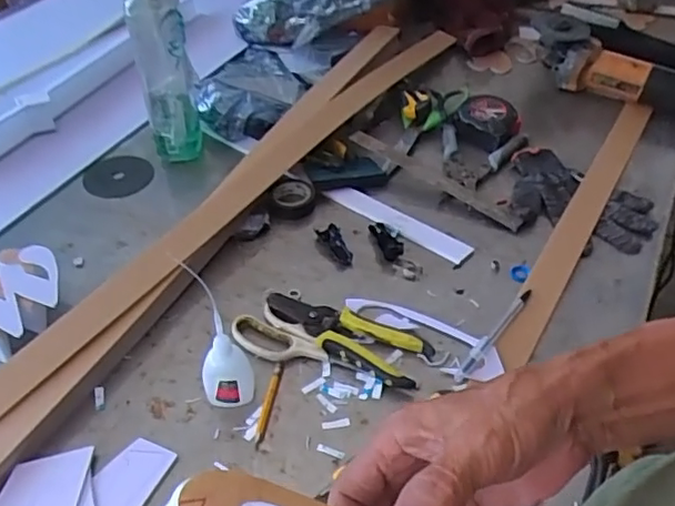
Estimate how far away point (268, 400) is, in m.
0.576
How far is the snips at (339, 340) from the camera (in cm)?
63.3
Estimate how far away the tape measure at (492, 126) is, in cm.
89.1
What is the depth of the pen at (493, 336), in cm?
63.7
